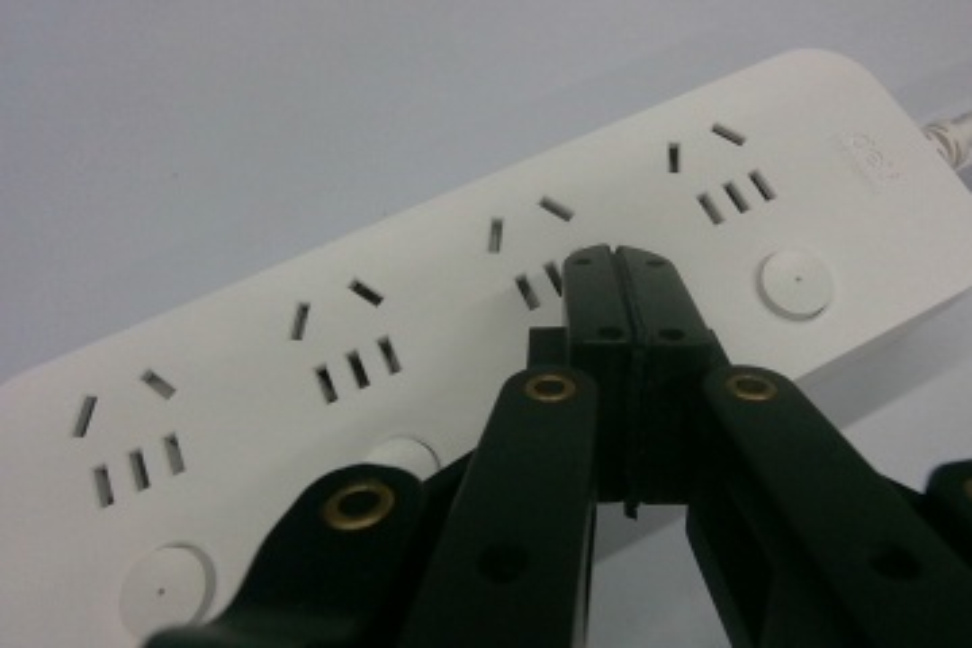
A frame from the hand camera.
**Question:** Suppose a robot drags the round button at 797,287 a little to the left. Relative to the image, is that toward the centre or away from the centre?
**Answer:** toward the centre

**Question:** Which way, right or left, should you tell someone standing behind the camera and facing the same way to turn so the round button at 797,287 is straight ahead?
**Answer:** right

**Question:** Once the picture is rotated 180 degrees, which would have the larger top-origin y pixel value, the power strip at 776,182 or the round button at 797,287?
**Answer:** the power strip

